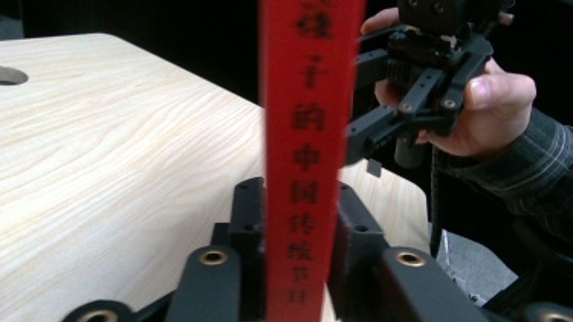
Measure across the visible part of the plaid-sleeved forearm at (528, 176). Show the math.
Real size ≈ 9.0 cm
Endpoints: (511, 210), (558, 123)
Size in the image = √((558 - 511)² + (210 - 123)²) = 99 px
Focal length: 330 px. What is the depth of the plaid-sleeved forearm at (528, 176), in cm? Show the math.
Depth = focal length × real size / size in the image = 330 × 9.0 / 99 = 30.0 cm
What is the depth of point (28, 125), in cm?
32.0
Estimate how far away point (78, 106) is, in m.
0.377
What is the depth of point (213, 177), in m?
0.351
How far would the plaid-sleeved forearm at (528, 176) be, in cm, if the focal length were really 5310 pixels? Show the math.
Depth = focal length × real size / size in the image = 5310 × 9.0 / 99 = 482.7 cm
